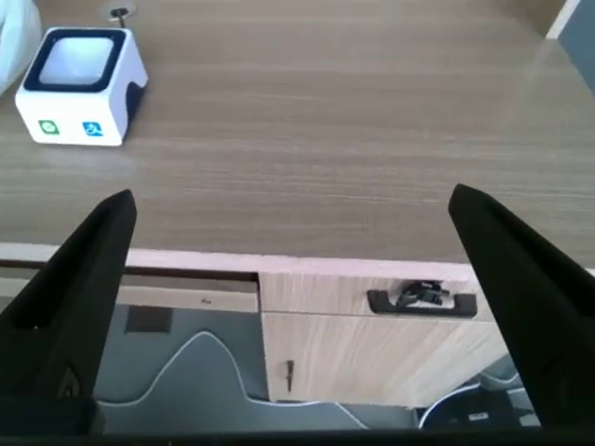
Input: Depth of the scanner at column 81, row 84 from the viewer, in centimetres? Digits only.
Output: 35.4
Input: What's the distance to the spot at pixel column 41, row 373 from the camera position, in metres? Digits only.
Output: 0.063
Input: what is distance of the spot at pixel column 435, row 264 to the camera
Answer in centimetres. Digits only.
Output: 34.4
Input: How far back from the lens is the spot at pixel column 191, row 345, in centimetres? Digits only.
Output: 93.2
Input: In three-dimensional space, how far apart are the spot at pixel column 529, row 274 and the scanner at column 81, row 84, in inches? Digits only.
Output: 15.3
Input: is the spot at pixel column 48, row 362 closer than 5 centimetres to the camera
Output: No.
